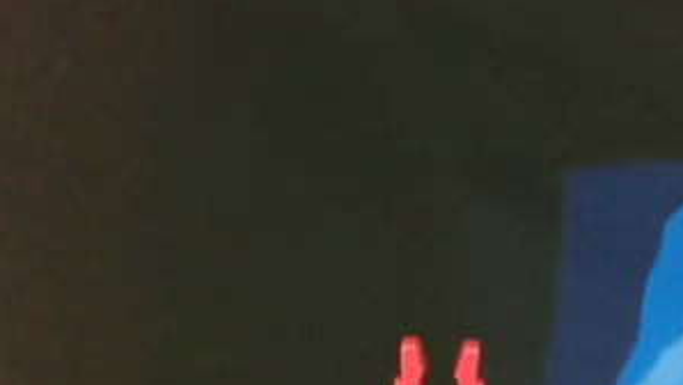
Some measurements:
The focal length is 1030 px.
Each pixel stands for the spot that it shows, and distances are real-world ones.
Can you measure point x=406, y=12 to point x=159, y=321? Tell me briefly. -> Point x=159, y=321 lies at a distance from point x=406, y=12 of about 12.7cm.
What is the distance between point x=113, y=154 and point x=28, y=69, measured point to point? Tell me briefly. -> The distance separating point x=113, y=154 and point x=28, y=69 is roughly 3.6cm.
Give the depth of point x=159, y=321 relative to the camera. Tell me briefly. -> The depth of point x=159, y=321 is 34.1cm.
How far is point x=328, y=264 away from point x=267, y=239? Tell me briefly. -> Point x=267, y=239 lies at a distance from point x=328, y=264 of about 2.1cm.
distance camera point x=328, y=264
Answer in a sentence. -> Seen from the camera, point x=328, y=264 lies at a depth of 33.1cm.
